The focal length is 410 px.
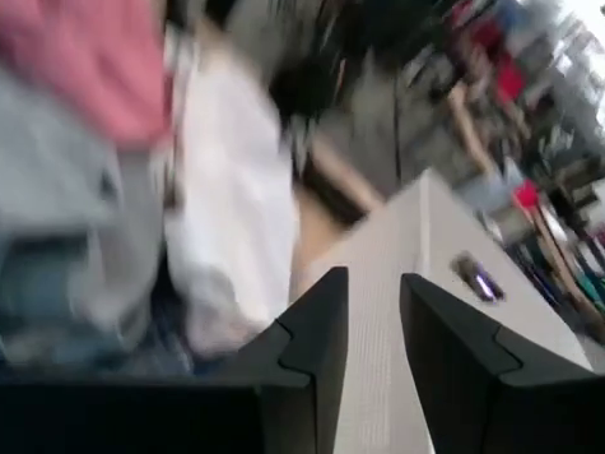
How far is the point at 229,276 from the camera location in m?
0.284

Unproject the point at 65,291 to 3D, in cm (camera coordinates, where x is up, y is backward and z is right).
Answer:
(-2.9, -19.3, -10.7)

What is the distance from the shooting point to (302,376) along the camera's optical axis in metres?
0.058

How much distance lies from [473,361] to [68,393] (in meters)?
0.053

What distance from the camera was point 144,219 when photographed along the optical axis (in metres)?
0.249

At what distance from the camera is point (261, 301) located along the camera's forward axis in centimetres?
30.4

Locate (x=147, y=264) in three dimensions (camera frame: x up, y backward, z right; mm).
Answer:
(-22, -247, -90)

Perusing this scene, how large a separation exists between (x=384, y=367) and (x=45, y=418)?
210 millimetres

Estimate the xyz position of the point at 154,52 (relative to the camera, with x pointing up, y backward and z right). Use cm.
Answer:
(12.8, -30.8, -10.8)

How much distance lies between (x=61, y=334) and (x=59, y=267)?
1.30 inches

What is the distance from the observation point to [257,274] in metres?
0.305

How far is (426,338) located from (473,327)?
14mm

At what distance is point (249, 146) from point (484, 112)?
269.7cm

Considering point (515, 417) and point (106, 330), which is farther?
point (106, 330)

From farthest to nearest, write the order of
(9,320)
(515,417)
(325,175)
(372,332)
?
(325,175) → (372,332) → (9,320) → (515,417)

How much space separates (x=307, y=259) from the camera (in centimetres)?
53.9

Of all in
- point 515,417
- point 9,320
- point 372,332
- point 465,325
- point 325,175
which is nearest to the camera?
point 515,417

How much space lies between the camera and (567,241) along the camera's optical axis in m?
2.651

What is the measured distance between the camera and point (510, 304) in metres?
0.422

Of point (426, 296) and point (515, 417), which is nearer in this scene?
point (515, 417)

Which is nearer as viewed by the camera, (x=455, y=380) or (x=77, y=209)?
(x=455, y=380)

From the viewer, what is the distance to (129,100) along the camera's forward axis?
26.3cm

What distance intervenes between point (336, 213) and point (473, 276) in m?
0.281
